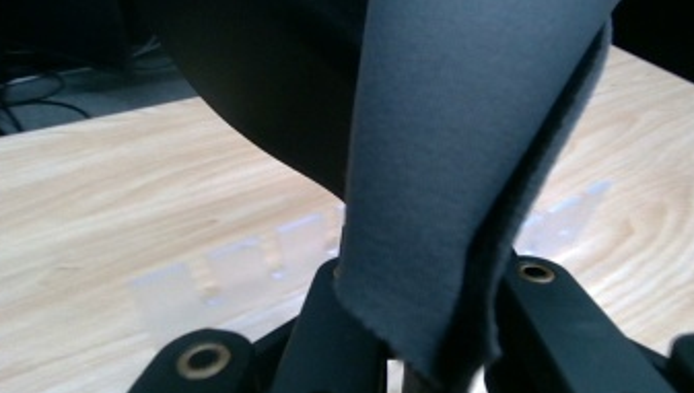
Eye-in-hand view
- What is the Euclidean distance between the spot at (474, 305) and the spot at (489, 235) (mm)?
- 11 millimetres
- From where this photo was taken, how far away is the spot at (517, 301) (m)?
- 0.068 metres
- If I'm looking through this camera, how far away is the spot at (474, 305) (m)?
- 0.068 metres
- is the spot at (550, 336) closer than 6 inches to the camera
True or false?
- true
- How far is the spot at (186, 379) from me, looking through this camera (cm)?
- 5.8 centimetres
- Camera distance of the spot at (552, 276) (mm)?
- 74 millimetres
